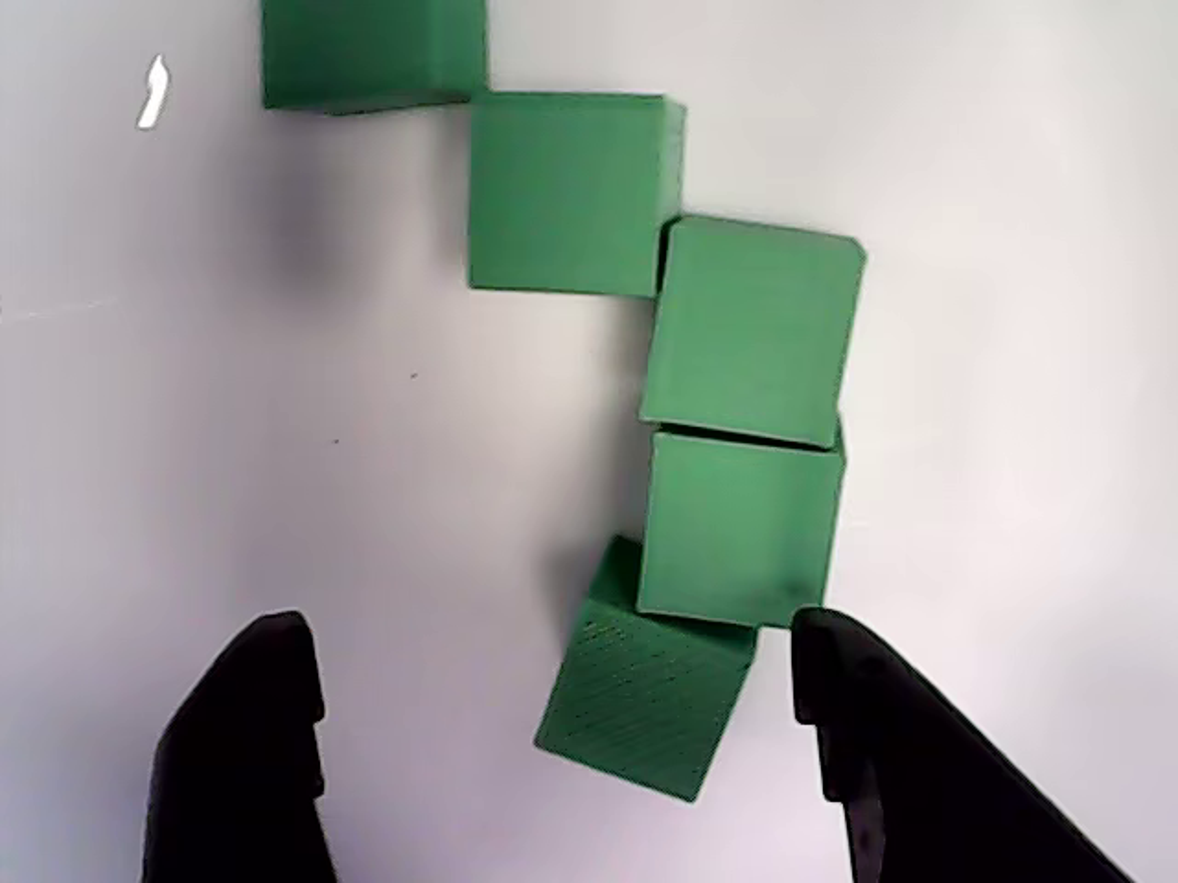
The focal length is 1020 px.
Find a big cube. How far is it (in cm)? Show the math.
Location: (759, 298)
Edges: (737, 431), (770, 226)
Size in pixels = sqrt((770 - 737)**2 + (431 - 226)**2) = 208 px
Real size ~ 2.2 cm
Depth = focal length * real size / size in pixels = 1020 * 2.2 / 208 = 10.8 cm
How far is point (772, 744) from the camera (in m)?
0.136
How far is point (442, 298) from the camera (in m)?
0.124
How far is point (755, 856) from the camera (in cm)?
14.2
